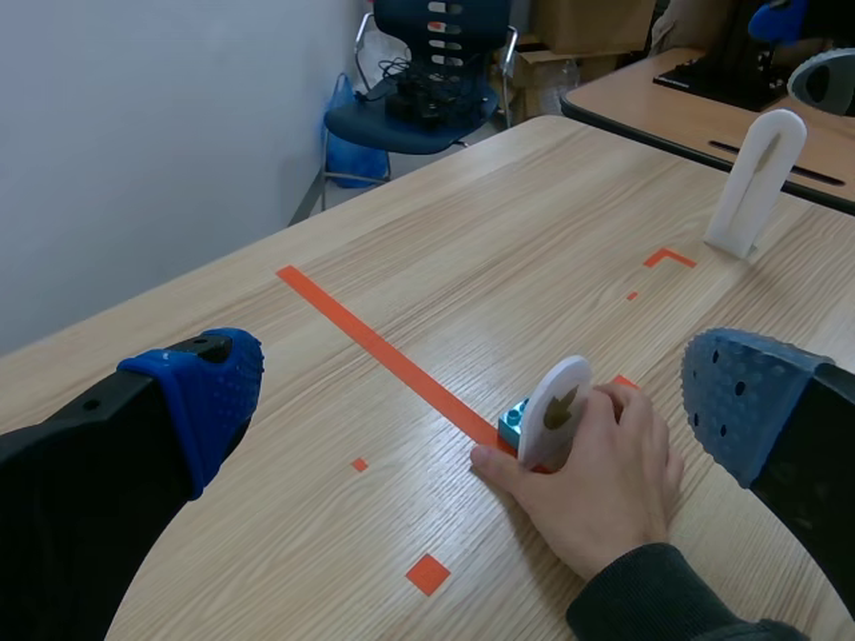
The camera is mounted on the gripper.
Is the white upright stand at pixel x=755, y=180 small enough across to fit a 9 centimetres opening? Yes.
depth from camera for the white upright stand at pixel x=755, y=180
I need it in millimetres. 502 millimetres.
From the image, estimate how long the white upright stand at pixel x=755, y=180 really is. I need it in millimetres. 147 millimetres.
